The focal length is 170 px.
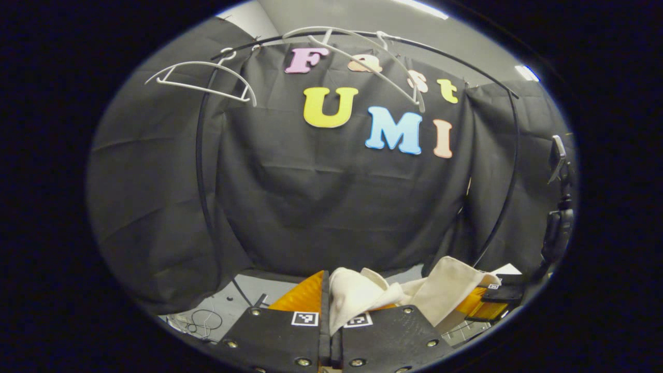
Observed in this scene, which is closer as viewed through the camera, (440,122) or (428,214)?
(440,122)

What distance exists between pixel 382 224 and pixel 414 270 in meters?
0.746

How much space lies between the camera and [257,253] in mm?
1049

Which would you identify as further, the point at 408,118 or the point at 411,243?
the point at 411,243

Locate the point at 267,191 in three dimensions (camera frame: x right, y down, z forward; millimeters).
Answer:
(-360, 15, 899)

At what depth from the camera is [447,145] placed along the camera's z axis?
88.7 centimetres

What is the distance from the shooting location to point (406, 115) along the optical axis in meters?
0.867

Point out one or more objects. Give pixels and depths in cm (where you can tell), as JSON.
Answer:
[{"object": "cream garment", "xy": [362, 292]}, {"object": "black arched rack", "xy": [199, 171], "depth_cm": 35.7}]

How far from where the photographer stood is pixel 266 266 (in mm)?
1103

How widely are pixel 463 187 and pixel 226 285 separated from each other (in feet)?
6.602

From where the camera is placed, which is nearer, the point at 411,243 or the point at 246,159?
the point at 246,159

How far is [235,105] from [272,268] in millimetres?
1343

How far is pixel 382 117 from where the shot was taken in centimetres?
89.4

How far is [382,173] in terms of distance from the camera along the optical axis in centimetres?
92.1

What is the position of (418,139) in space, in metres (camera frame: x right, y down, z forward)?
(0.555, -0.356, 0.893)

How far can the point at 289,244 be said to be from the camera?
3.342ft

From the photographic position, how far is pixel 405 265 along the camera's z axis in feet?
3.857

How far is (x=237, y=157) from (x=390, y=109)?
985 mm
